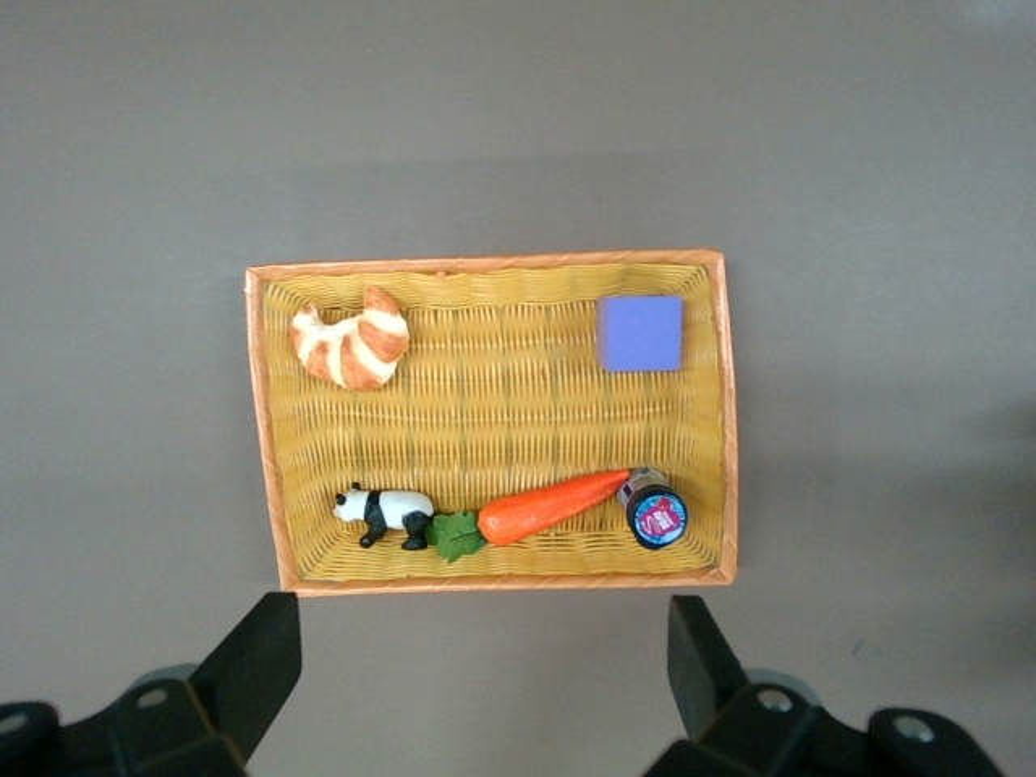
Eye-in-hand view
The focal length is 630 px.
(1) Pushing the croissant in a straight line until it touches the carrot: which way does the croissant travel in the camera's view, right or left?
Solution: Right.
(2) From the camera's view, would pushing the croissant on its left side make it slide toward the carrot?
Solution: Yes.
